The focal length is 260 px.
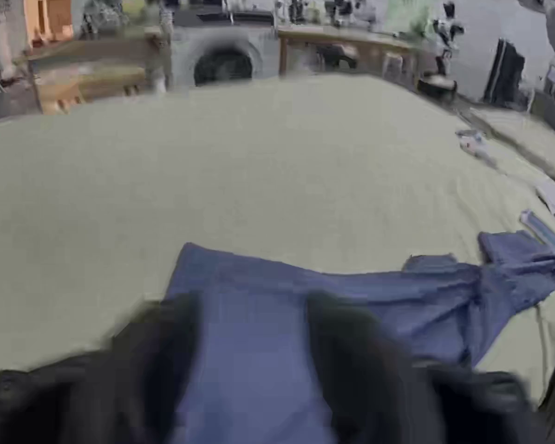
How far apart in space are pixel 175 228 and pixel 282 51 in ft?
4.861

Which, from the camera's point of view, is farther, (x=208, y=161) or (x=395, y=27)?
(x=395, y=27)

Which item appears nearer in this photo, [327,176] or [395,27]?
[327,176]

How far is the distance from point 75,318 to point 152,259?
120 millimetres

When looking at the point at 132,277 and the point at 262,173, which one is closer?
the point at 132,277

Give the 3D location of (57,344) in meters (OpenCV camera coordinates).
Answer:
(-0.219, 0.142, 0.195)

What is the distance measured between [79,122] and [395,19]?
222.69 inches

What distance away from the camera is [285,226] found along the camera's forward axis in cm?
37.6

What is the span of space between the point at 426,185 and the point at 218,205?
41.5 centimetres

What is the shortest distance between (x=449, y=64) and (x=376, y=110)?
3.822 m

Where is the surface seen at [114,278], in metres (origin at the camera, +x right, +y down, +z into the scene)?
(-0.189, 0.074, 0.271)

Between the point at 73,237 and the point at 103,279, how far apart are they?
0.094 meters

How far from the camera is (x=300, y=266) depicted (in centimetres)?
33.0

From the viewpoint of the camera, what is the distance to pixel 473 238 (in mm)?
396

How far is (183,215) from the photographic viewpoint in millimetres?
364

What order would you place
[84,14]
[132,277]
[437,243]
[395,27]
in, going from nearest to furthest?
[132,277]
[437,243]
[84,14]
[395,27]

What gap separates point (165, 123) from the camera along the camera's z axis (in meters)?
0.578

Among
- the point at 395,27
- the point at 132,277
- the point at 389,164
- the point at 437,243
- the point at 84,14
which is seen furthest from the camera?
the point at 395,27

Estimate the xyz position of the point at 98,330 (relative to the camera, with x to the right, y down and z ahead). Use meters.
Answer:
(-0.180, 0.123, 0.222)

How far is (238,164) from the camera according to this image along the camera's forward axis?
47.6 cm

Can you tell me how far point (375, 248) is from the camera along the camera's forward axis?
36.5 centimetres

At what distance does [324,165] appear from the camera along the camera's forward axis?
505 mm

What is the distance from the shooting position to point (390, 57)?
358.7cm
